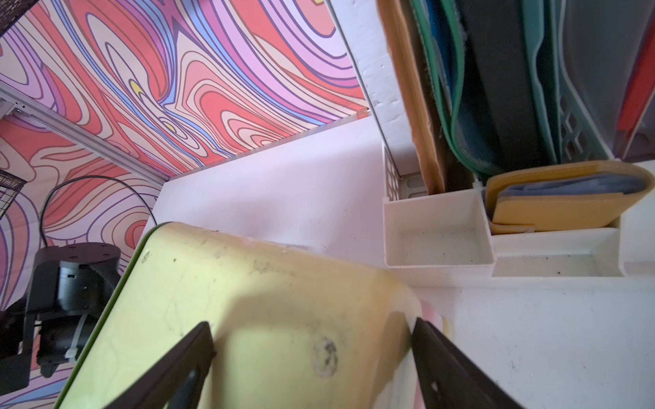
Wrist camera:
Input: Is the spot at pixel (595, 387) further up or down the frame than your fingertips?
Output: down
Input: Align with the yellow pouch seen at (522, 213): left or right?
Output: right
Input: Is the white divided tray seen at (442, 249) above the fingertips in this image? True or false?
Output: true
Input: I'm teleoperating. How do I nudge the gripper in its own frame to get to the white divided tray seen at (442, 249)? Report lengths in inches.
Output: 5.8 inches right, 3.0 inches down and 6.3 inches forward
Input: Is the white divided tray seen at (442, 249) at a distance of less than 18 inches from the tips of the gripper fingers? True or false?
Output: true
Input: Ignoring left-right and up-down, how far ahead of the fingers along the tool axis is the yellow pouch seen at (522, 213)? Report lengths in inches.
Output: roughly 3.6 inches
